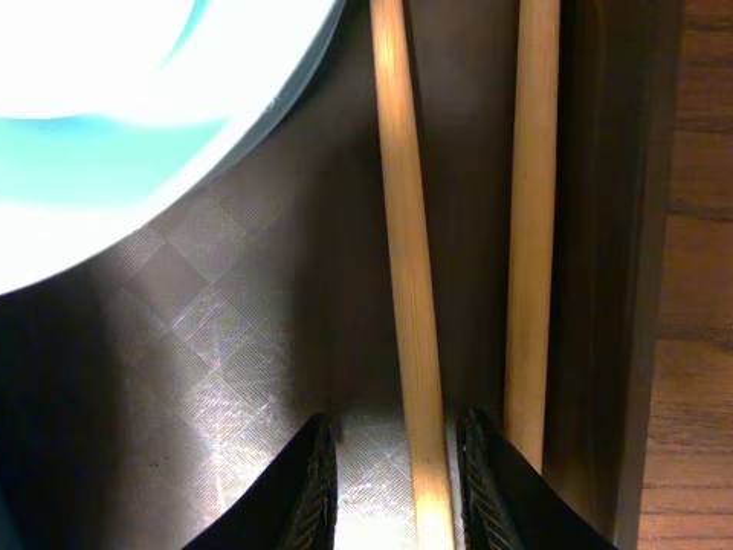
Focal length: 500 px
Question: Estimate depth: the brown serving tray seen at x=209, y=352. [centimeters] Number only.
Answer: 10.2

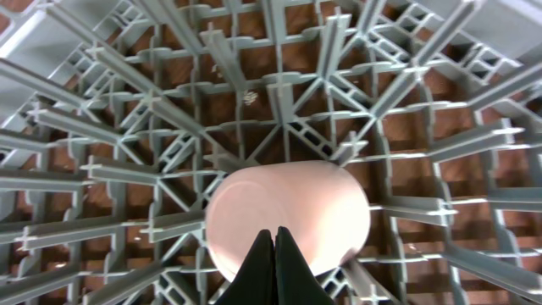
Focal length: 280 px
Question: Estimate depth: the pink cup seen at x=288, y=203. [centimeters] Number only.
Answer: 12.6

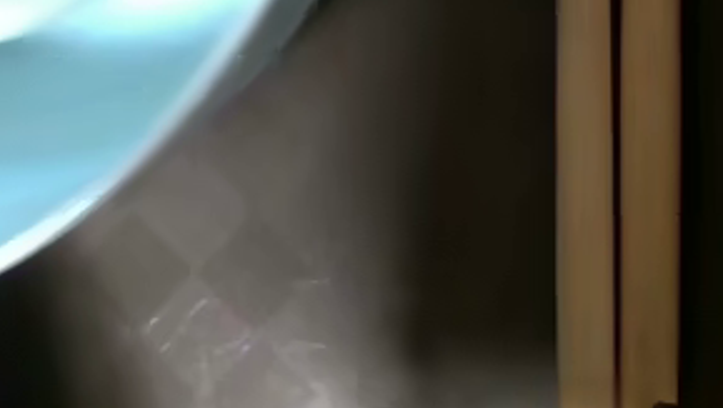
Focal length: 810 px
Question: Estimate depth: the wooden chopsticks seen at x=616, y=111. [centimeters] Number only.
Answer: 10.1

